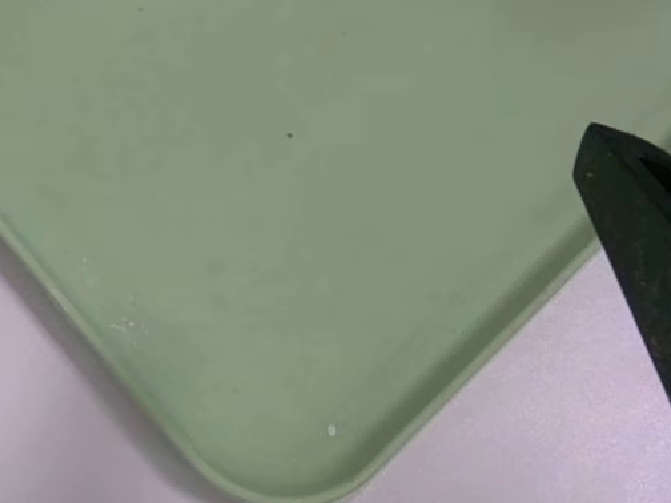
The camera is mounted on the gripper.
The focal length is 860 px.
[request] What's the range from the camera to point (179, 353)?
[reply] 24.3 centimeters or so.
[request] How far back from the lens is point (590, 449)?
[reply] It's 26.0 centimeters away.
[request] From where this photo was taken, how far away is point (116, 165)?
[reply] It's about 25.4 centimeters away.
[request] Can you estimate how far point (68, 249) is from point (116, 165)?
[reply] It's about 3.0 centimeters.
